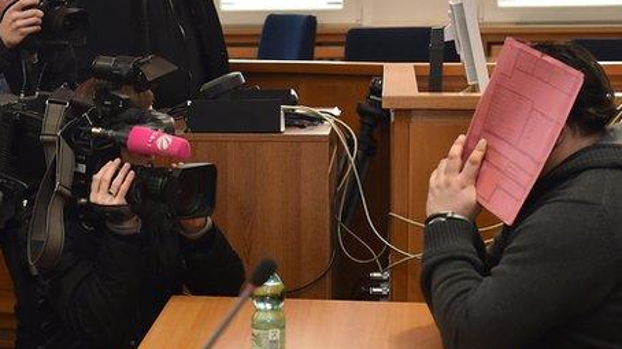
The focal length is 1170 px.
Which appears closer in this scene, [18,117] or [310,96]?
[18,117]

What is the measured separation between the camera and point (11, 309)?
3.84 m

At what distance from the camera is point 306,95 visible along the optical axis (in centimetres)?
393

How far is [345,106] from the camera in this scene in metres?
3.89

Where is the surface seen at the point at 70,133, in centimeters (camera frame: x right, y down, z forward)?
(-45, -8, 216)

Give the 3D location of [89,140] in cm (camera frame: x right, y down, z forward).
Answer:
(-41, -6, 215)

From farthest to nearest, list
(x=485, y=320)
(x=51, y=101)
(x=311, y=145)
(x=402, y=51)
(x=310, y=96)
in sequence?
(x=402, y=51)
(x=310, y=96)
(x=311, y=145)
(x=51, y=101)
(x=485, y=320)

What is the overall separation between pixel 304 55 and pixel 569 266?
3.76m

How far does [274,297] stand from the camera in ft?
6.42

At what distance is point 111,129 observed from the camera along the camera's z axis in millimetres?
2162

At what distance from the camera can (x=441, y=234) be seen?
2.05m

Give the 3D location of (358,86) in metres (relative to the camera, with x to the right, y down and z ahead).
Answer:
(0.16, -0.29, 3.89)

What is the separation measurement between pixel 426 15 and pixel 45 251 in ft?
15.7

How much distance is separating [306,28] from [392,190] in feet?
10.0

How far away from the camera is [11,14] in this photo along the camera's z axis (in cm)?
278

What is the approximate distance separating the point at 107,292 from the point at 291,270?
51 centimetres

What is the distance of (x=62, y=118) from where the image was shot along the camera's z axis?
2.20 meters

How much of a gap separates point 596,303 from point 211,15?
1.69m

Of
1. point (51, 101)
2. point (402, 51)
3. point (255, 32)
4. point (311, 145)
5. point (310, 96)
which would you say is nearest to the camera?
point (51, 101)

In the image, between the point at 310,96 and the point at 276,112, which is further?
the point at 310,96

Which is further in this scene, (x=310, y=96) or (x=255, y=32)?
(x=255, y=32)

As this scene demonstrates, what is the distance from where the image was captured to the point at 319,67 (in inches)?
154

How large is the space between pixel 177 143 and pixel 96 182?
0.91 feet
